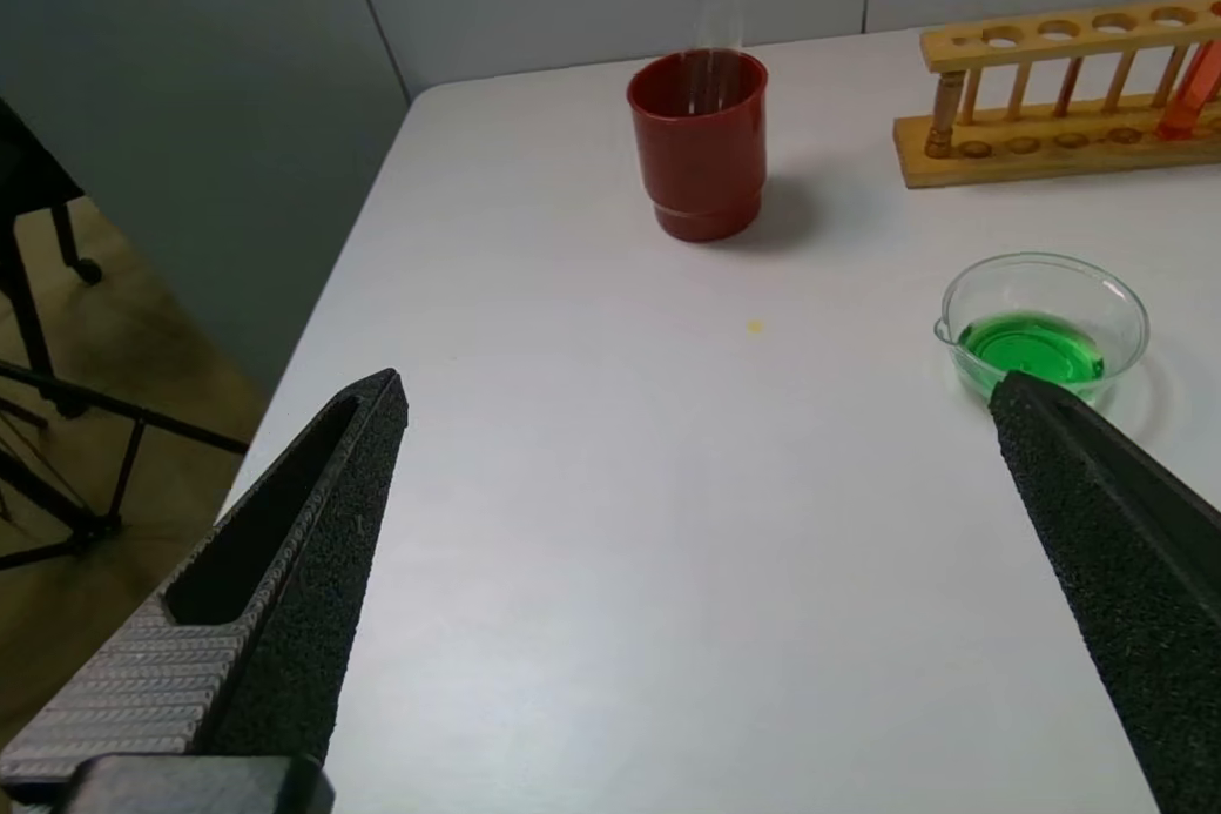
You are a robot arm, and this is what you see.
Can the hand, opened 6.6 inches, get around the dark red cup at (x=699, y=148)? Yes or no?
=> yes
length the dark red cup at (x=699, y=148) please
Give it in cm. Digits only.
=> 11.0
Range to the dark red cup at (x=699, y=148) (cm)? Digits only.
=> 42.9
